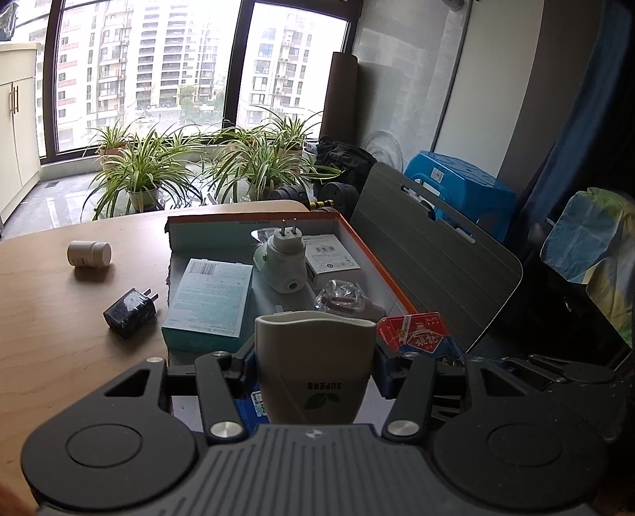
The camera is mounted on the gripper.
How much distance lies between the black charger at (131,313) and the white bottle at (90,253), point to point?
0.124 metres

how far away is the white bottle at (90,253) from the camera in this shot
0.285 metres

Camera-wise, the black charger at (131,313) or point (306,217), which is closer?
The black charger at (131,313)

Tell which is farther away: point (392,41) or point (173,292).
Point (392,41)

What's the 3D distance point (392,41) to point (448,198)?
1.209 metres

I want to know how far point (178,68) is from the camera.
1.372 metres

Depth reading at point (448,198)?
0.733 metres

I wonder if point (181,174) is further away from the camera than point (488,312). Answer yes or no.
Yes

